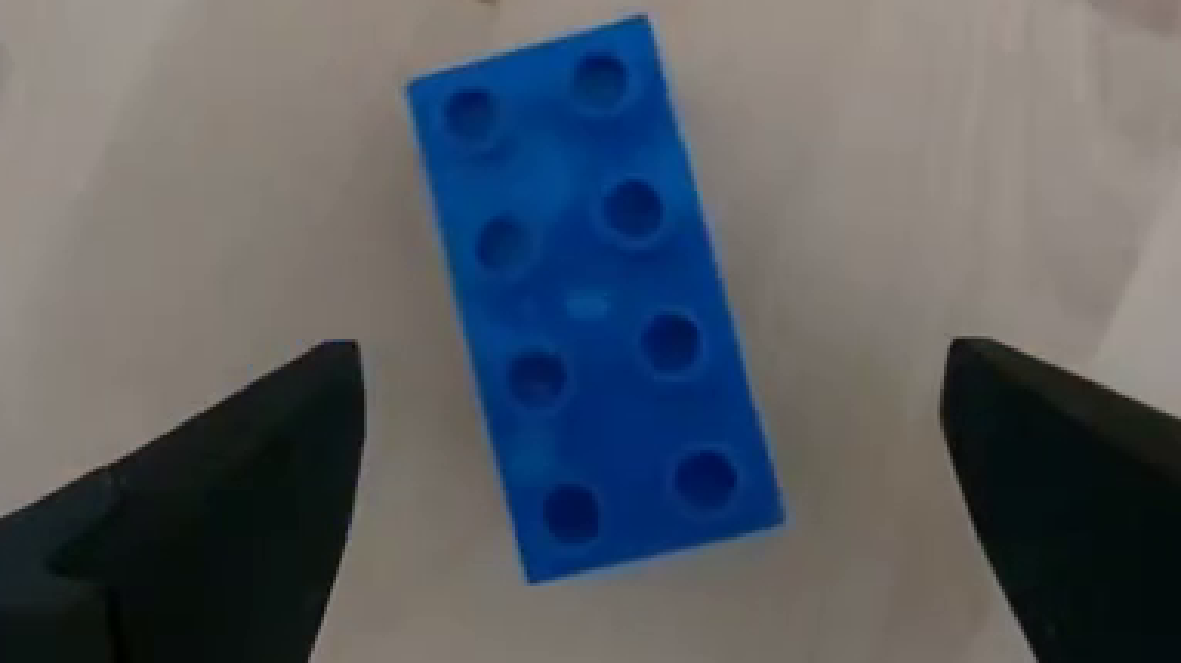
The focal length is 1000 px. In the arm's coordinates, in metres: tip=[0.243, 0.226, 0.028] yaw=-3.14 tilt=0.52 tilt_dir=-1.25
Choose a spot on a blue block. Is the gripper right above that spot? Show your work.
Blue block: at (621, 417)
Where the gripper would land: (659, 376)
Offset right in the picture ≈ -0.005 m
Offset up in the picture ≈ -0.005 m
Picture right, in the arm's axes = (cos(yaw), sin(yaw)) = (cos(-3.14), sin(-3.14)) = (-1.000, -0.002)
Picture up, in the arm's axes = (-sin(yaw), cos(yaw)) = (0.002, -1.000)
Move = offset right × picture right + offset up × picture up = -0.005 × (-1.000, -0.002) + (-0.005) × (0.002, -1.000) = (0.005, 0.005) m
Target = tip + move = (0.243, 0.226) + (0.005, 0.005) = (0.248, 0.231) m
Distance to move = √(0.005² + 0.005²) = 0.007 m
Lined up (within 0.02 m)? 0.007 < 0.02, so yes
